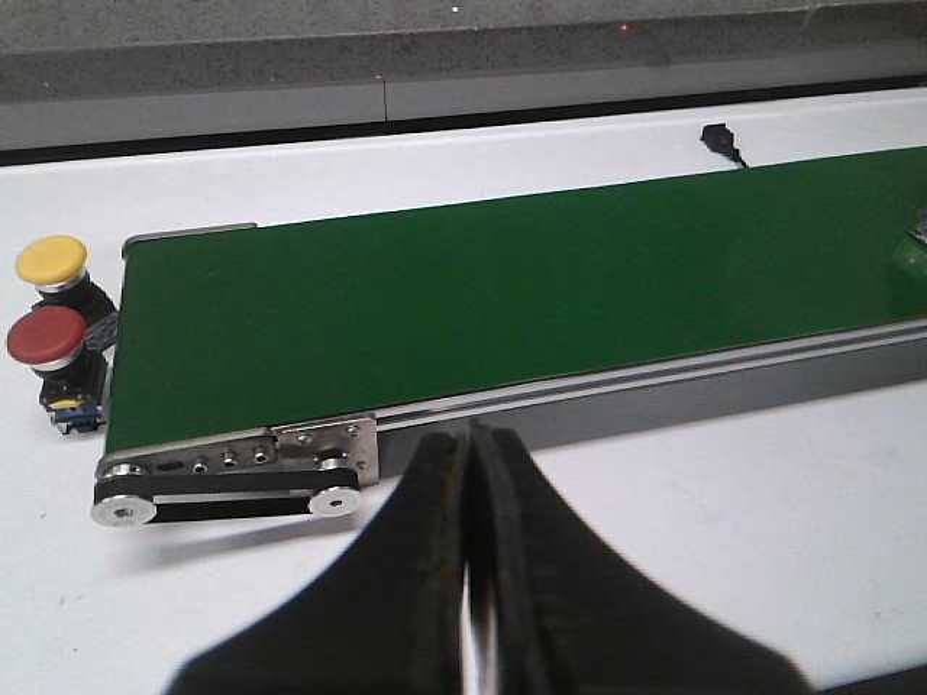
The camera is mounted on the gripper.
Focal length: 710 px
When the black plug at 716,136 is spotted before the yellow-capped button at 52,259 during a straight side-to-side glance across the photo, toward which side, right or left, is the glance moving?
left

Under the rule 'ignore the black plug unless it is the farther of it and the red button at 47,333 from the lens', is the black plug ignored?
no

Which edge of the image, right or left, should be trimmed inward to remove the yellow-capped button at 52,259 while keeping the black plug?
left

Which of the black plug or the red button at 47,333 has the larger y coordinate if y increases downward in the image?
the red button

Suppose a toy car drives from the red button at 47,333 straight to the photo's left side. Does it have to cross the middle of the photo?
no

